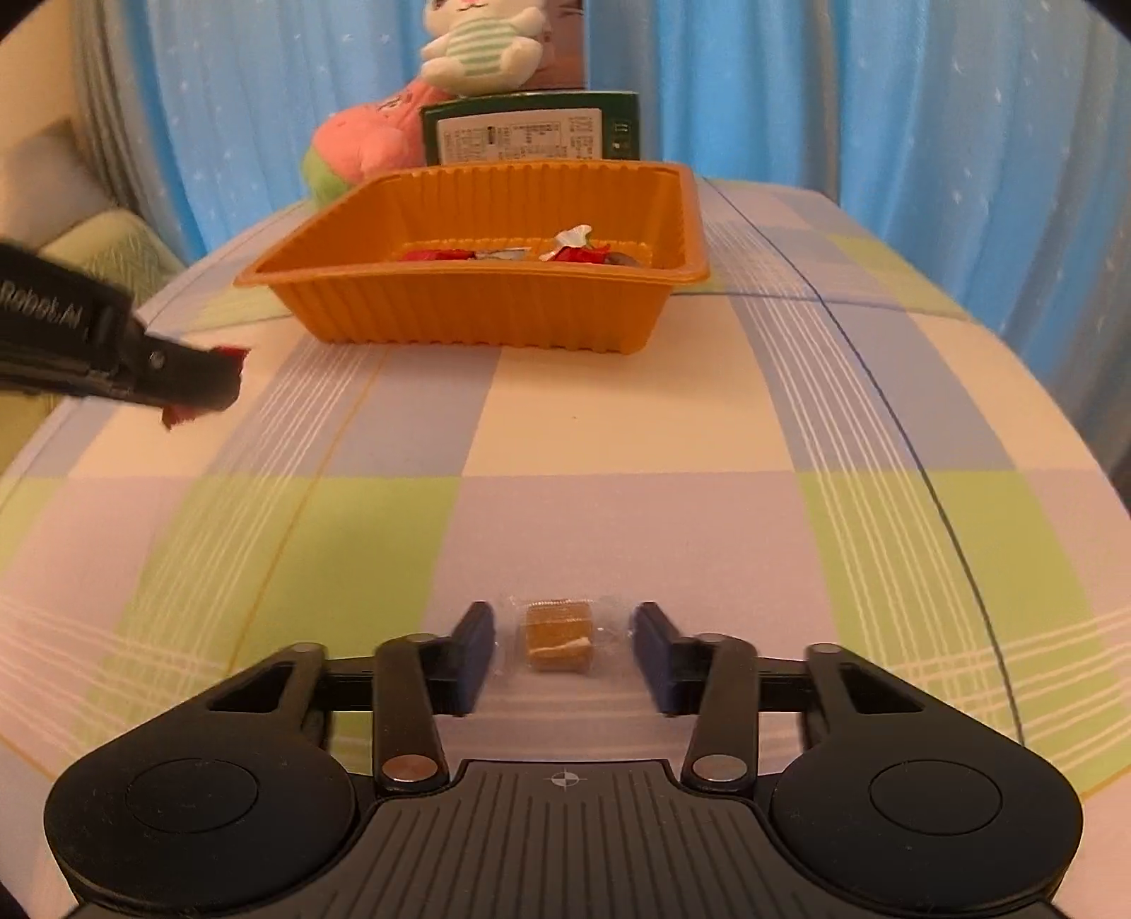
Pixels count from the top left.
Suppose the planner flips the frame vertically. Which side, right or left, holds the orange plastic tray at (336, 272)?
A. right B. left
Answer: B
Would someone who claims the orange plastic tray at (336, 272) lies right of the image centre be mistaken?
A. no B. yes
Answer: B
